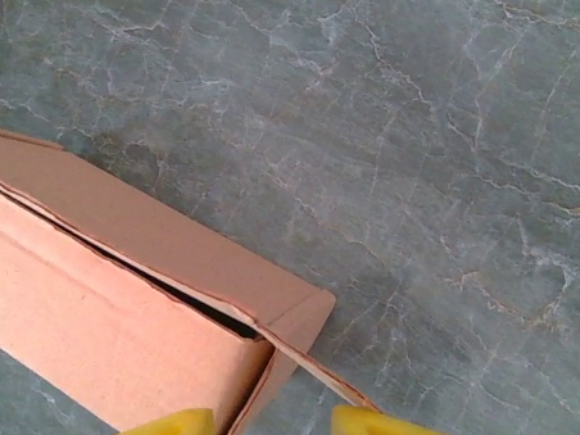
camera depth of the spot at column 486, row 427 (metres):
0.20
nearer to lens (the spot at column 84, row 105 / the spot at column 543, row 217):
spot at column 543, row 217
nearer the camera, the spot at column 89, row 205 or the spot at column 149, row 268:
spot at column 149, row 268
